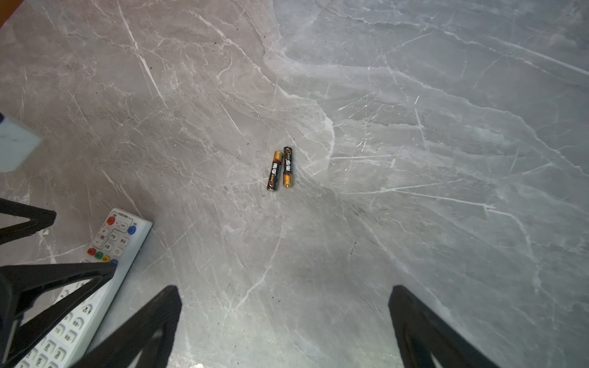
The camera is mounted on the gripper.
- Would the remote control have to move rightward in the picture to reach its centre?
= yes
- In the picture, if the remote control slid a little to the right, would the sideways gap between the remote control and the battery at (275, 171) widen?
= no
